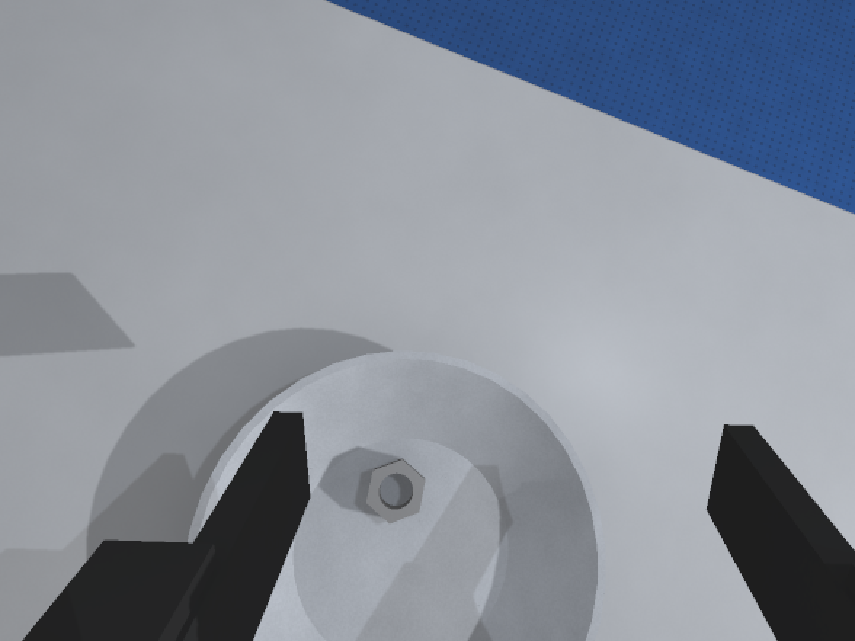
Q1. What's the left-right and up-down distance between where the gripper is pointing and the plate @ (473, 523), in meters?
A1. 0.008 m to the left, then 0.075 m down

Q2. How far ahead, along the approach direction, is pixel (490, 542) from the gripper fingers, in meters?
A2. 0.059 m

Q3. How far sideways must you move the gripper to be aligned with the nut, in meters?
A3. 0.034 m to the left

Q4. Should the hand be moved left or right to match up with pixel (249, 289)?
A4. Left

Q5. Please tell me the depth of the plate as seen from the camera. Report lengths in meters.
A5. 0.214 m

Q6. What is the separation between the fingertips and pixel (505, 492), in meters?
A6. 0.094 m

